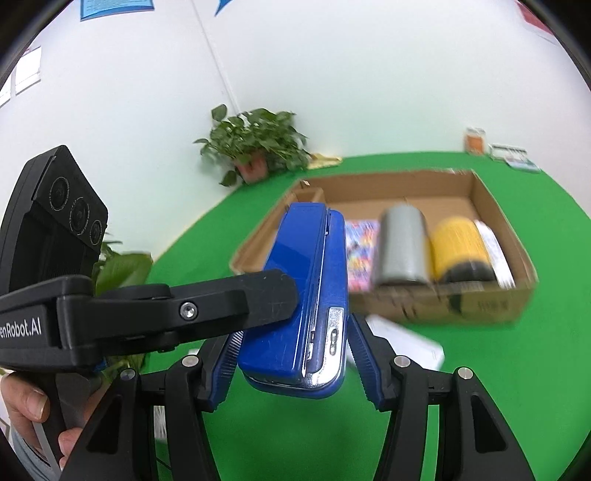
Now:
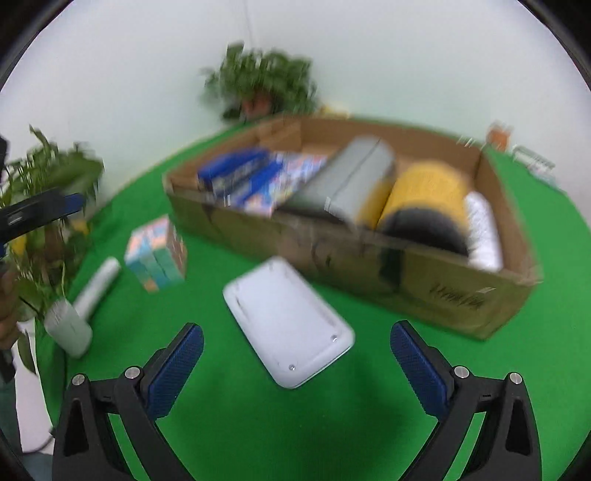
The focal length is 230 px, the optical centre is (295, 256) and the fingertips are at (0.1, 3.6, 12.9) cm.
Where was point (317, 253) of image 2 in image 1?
[405, 307]
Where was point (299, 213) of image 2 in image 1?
[390, 284]
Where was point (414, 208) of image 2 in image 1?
[460, 262]
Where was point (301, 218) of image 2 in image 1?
[395, 288]
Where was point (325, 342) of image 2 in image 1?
[431, 361]
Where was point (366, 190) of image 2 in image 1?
[421, 252]
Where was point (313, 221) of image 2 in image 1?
[404, 289]
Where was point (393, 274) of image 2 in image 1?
[455, 306]
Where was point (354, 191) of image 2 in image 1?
[415, 256]
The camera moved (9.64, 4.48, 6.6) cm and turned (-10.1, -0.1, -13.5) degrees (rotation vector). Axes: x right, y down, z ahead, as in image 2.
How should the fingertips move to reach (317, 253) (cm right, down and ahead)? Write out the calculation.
Same point in image 1: (405, 307)
Lens distortion: too large to triangulate
Estimated depth ≈ 17.0 cm
Right of the camera = (x − centre x) × depth / focal length = (317 − 295) × 17.0 / 230 = 1.6 cm
Down from the camera = (y − centre y) × depth / focal length = (253 − 256) × 17.0 / 230 = -0.2 cm
From the fingertips = (right, down, depth) − fingertips = (1.6, -0.2, 17.0) − (0.1, 3.6, 12.9) = (1.5, -3.8, 4.1) cm
Would the fingertips close on that exact spot? no
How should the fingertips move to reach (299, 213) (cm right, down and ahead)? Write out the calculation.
Same point in image 1: (390, 284)
Lens distortion: too large to triangulate
Estimated depth ≈ 17.3 cm
Right of the camera = (x − centre x) × depth / focal length = (299 − 295) × 17.3 / 230 = 0.3 cm
Down from the camera = (y − centre y) × depth / focal length = (213 − 256) × 17.3 / 230 = -3.2 cm
From the fingertips = (right, down, depth) − fingertips = (0.3, -3.2, 17.3) − (0.1, 3.6, 12.9) = (0.2, -6.8, 4.4) cm
Would the fingertips close on that exact spot? no
